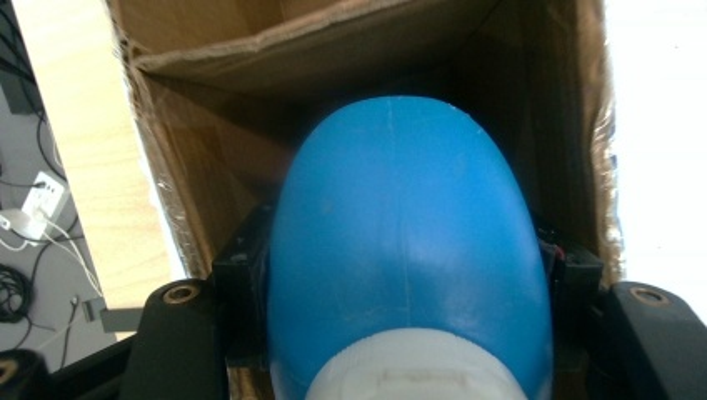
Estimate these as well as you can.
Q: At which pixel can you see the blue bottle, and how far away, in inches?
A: (401, 242), 2.6 in
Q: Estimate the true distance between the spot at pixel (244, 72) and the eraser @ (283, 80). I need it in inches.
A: I can't see the eraser here.
